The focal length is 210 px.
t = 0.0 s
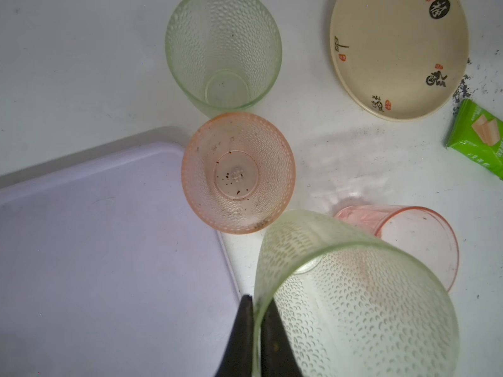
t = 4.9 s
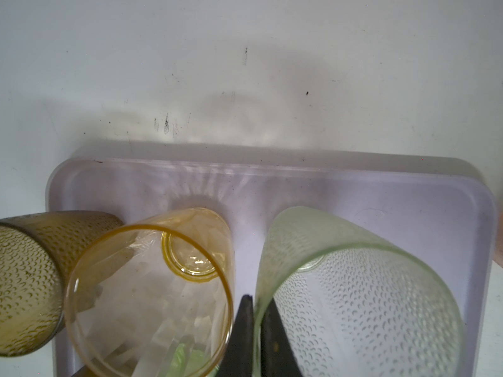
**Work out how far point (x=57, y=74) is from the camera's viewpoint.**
roughly 18.3 cm

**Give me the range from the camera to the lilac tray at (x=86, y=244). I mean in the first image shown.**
roughly 20.0 cm

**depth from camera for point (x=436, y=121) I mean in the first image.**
roughly 23.2 cm

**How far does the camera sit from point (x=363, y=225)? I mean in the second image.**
roughly 18.5 cm

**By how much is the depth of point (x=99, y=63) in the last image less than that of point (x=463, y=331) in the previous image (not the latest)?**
6.6 cm

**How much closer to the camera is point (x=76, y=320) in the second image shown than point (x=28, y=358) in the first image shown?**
8.6 cm

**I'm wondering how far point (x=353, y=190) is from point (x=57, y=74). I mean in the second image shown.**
roughly 27.1 cm

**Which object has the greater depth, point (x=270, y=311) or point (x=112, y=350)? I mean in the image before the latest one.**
point (x=112, y=350)

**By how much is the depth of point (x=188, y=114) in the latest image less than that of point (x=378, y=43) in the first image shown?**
3.5 cm

